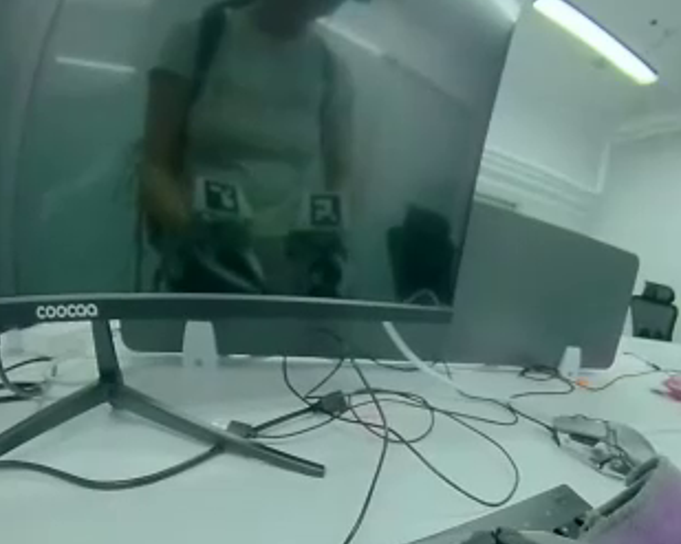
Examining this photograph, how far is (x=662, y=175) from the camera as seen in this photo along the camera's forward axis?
2.364 m

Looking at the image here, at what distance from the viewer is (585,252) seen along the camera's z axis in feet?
1.487

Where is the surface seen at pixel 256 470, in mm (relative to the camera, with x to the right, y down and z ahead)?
(-70, 136, 226)

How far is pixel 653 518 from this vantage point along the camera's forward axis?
62 millimetres

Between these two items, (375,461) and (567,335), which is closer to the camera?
(375,461)

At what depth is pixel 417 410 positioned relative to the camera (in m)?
0.325

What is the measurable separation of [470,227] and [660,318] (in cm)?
277.7

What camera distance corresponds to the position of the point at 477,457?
0.767ft

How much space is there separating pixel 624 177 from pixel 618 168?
17.1 centimetres

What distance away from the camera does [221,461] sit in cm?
23.5

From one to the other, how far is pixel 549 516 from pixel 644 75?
11.003 ft

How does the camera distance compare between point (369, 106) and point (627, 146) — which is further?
point (627, 146)

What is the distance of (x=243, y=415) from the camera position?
0.308 meters

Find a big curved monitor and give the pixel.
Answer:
(102, 89)

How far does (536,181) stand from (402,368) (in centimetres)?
367.3

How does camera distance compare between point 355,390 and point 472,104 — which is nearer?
point 472,104

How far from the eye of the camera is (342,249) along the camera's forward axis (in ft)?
0.921

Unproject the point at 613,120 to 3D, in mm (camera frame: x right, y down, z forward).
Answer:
(2938, -2069, 3075)
